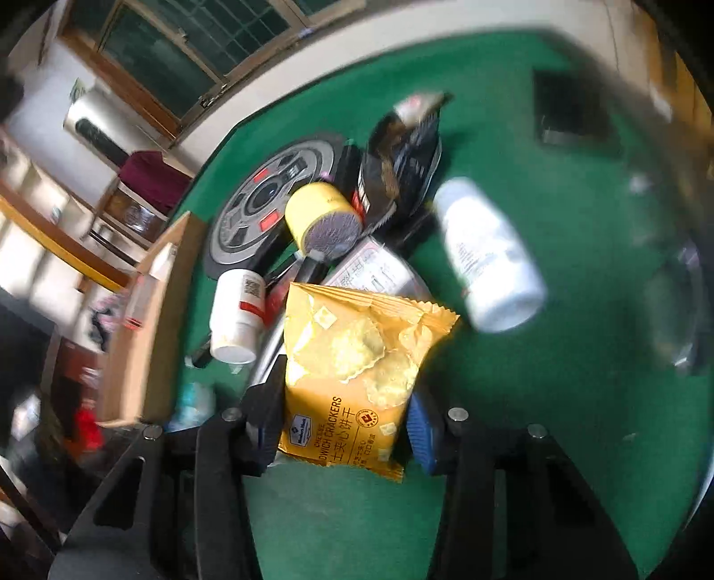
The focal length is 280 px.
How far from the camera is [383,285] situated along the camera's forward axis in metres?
0.113

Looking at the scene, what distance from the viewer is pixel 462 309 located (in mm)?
127

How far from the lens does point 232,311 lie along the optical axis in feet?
0.509

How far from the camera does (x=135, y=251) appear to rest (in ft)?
5.152

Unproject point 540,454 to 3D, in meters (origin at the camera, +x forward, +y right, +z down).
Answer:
(0.051, 0.053, 0.043)

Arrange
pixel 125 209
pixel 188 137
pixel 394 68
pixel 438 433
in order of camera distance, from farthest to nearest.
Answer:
pixel 188 137 > pixel 125 209 > pixel 394 68 > pixel 438 433

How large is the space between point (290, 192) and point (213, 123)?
1630 millimetres

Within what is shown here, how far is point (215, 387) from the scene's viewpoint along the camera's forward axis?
0.641 feet

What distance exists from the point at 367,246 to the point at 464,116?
182mm

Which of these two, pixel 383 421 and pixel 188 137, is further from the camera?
pixel 188 137

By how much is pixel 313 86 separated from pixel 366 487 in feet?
2.244

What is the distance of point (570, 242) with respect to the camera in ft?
0.353

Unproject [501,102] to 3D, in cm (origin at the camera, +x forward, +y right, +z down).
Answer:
(17.9, 14.8, -17.9)

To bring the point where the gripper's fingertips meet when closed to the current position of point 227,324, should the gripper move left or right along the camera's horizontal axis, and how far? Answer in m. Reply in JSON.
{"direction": "left", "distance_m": 0.068}

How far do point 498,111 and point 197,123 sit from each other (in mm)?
1856

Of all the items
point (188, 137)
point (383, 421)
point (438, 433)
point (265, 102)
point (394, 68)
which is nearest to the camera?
point (438, 433)

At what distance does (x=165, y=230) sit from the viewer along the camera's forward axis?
1.733 feet

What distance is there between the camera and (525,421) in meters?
0.088

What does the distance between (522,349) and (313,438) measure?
9.6cm

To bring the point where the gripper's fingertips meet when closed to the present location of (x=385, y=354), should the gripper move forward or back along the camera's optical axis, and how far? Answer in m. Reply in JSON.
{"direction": "back", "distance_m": 0.041}

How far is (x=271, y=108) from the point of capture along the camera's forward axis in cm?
56.9

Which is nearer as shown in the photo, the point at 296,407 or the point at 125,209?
the point at 296,407

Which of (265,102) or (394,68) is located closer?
(394,68)

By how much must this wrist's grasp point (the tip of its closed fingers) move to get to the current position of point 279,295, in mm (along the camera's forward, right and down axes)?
(53, -43, -36)

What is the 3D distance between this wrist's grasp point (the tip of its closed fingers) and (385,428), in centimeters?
4.4

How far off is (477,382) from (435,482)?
0.160 feet

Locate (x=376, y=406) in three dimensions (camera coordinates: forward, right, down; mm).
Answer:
(88, 12, 38)
